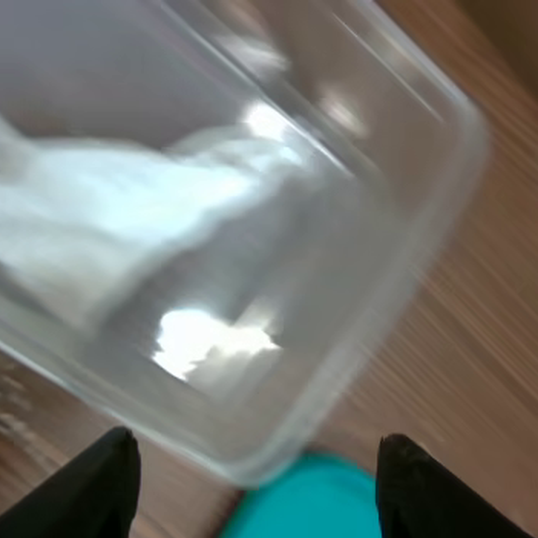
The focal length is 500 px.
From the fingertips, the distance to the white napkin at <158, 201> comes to 16.8 cm.
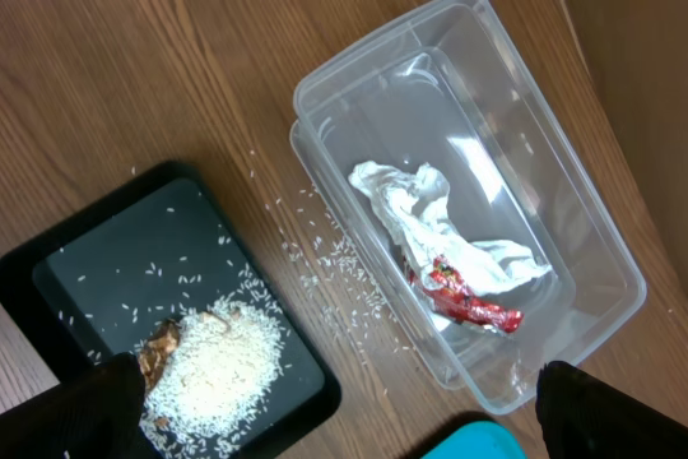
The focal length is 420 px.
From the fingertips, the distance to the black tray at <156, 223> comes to 33.7 cm.
